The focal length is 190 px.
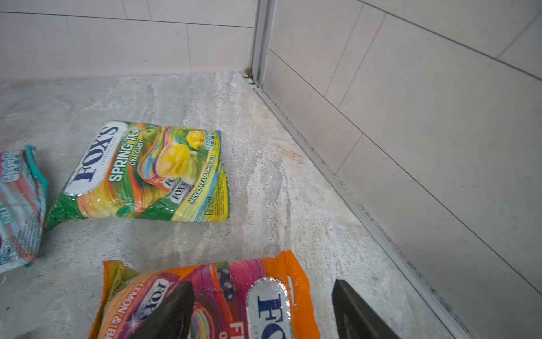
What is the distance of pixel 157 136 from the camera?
0.756 ft

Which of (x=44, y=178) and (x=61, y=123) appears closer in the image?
(x=44, y=178)

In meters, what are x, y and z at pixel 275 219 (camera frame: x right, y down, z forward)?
(0.017, 0.042, 0.229)

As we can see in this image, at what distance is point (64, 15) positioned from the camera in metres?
0.29

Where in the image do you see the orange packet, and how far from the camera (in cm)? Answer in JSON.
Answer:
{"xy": [228, 281], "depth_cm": 15.9}

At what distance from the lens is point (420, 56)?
0.655ft

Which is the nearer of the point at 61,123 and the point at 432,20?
the point at 432,20

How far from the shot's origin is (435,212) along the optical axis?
0.22 m

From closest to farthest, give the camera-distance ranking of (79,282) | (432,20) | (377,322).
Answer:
1. (377,322)
2. (79,282)
3. (432,20)

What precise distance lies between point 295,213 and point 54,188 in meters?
0.27

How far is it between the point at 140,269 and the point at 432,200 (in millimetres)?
317

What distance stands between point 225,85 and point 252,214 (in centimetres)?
28.5

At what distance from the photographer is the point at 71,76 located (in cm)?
33.9

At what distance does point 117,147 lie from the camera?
207mm

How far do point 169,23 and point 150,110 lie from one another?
0.17 m

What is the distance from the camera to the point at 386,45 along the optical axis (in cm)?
22.5

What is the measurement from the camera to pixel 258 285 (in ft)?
0.54

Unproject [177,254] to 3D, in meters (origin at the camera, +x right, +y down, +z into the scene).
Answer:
(-0.083, 0.066, 0.189)
